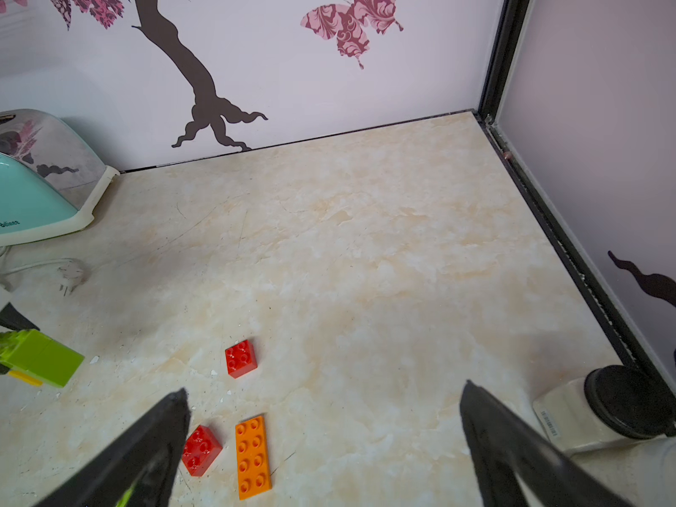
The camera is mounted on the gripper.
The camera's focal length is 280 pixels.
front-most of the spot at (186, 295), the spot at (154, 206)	spot at (186, 295)
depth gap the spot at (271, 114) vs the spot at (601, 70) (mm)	260
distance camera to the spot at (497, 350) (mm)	342
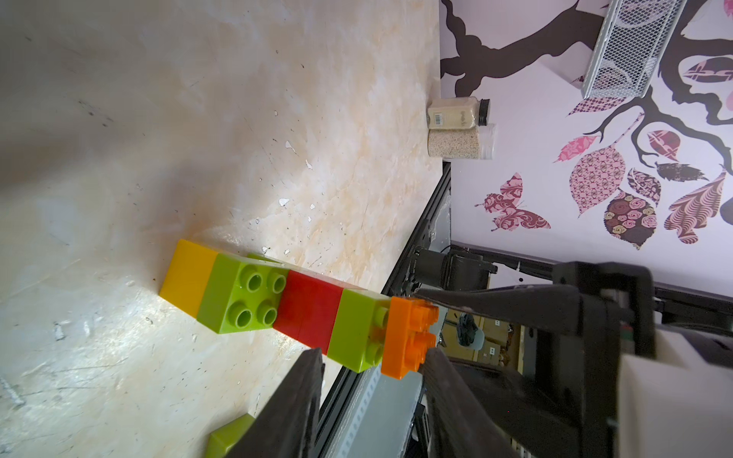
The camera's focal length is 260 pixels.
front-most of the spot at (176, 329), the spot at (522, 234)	spot at (176, 329)
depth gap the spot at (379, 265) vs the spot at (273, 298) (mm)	251
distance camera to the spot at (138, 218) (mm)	129
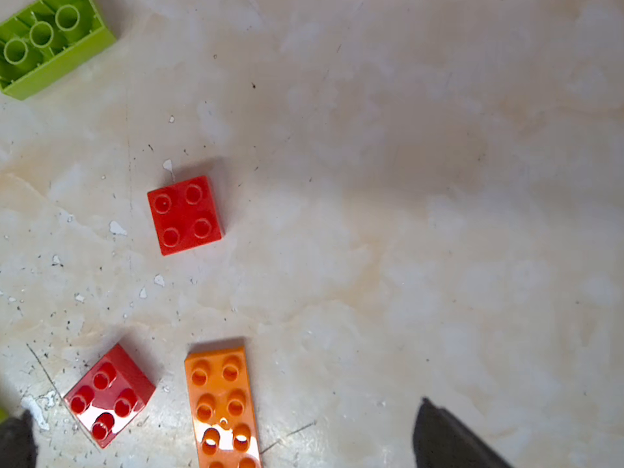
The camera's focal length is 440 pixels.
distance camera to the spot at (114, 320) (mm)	229
